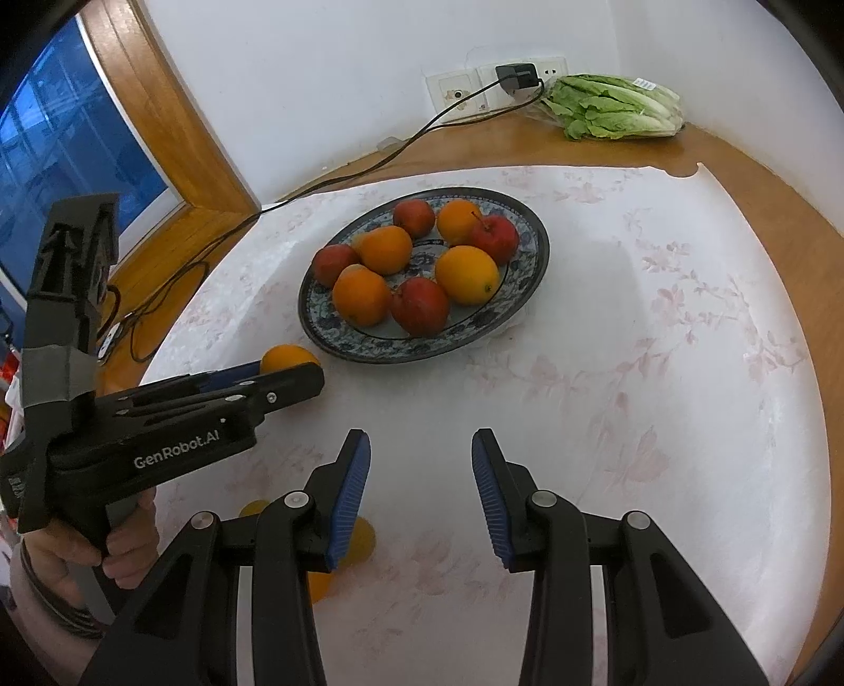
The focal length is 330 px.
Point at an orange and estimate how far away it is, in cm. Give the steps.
Pixel: (362, 296)
Edges: (347, 321), (376, 273)
Size in pixels = √((376 − 347)² + (321 − 273)²) = 56 px
Real size ≈ 3.3 cm
Distance = focal length × real size / size in pixels = 330 × 3.3 / 56 = 19.4 cm
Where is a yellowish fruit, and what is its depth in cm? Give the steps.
Pixel: (467, 272)
Edges: (446, 293), (489, 256)
Size in pixels = √((489 − 446)² + (293 − 256)²) = 57 px
Real size ≈ 3.1 cm
Distance = focal length × real size / size in pixels = 330 × 3.1 / 57 = 17.9 cm
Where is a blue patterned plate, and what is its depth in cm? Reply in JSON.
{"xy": [385, 344], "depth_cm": 18.8}
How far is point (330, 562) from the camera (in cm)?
6.4
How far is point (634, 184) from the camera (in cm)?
21.9
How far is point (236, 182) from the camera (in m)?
0.401
